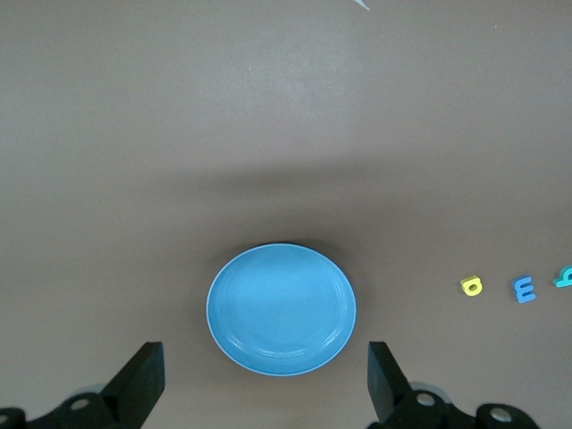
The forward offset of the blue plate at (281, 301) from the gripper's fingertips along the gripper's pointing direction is 303 mm.
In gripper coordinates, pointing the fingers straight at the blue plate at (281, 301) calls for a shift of 1 mm to the left and 78 mm down.
